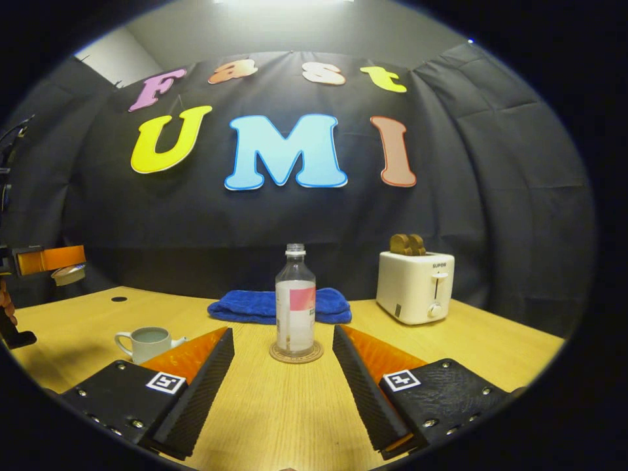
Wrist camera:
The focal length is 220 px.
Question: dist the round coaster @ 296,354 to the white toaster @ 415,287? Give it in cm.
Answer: approximately 25.5 cm

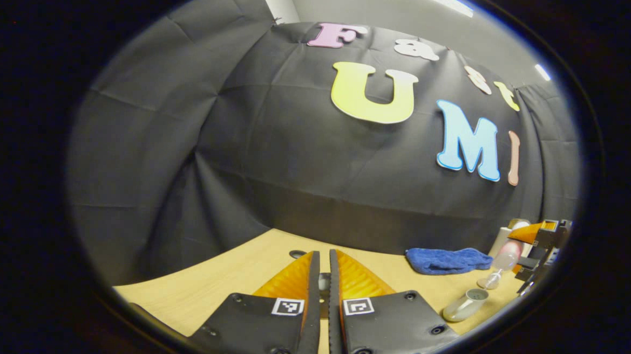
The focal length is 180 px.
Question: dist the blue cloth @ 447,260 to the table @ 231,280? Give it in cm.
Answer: approximately 66.3 cm

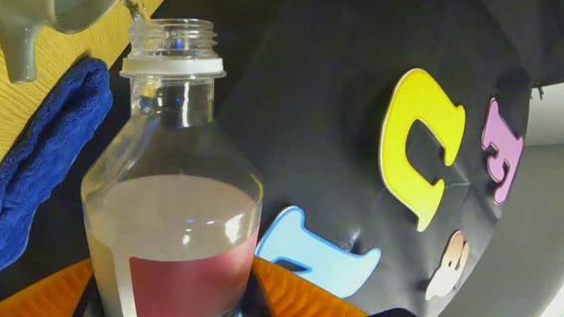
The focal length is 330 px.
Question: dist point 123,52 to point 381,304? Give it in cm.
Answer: approximately 80.8 cm

